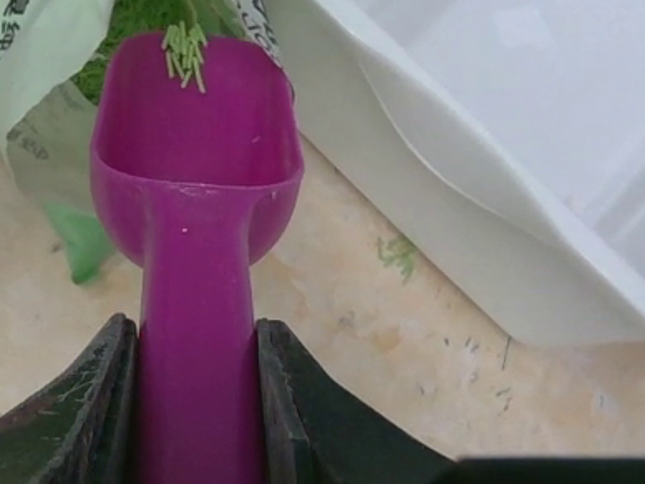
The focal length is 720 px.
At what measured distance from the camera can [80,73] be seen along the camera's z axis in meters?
0.228

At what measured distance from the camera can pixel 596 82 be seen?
1.745 feet

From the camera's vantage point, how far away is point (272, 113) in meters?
0.184

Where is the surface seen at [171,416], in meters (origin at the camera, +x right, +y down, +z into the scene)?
(-0.024, 0.028, 0.114)

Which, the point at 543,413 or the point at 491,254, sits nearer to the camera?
the point at 491,254

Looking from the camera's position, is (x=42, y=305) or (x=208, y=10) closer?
(x=208, y=10)

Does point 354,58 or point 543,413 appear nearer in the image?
point 354,58

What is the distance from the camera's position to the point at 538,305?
39.3cm

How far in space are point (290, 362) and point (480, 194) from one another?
230 mm

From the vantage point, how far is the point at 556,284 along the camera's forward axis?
14.09 inches

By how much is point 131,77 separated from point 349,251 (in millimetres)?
273

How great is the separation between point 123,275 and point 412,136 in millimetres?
176

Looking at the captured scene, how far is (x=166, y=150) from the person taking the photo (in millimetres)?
181

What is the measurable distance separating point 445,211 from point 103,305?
191mm

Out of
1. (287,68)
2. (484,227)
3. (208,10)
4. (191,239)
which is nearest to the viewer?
(191,239)

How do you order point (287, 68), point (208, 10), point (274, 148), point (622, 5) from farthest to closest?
point (622, 5), point (287, 68), point (208, 10), point (274, 148)

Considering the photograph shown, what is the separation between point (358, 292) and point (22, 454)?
0.365 metres

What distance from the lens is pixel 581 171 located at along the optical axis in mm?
505

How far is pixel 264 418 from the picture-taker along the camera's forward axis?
0.382 feet

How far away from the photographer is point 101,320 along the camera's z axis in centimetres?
38.5

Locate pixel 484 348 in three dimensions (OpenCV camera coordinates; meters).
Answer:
(0.096, 0.064, 0.449)

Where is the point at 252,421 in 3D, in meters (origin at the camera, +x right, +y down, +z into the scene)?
(-0.012, 0.029, 0.117)

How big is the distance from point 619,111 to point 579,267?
0.257 metres
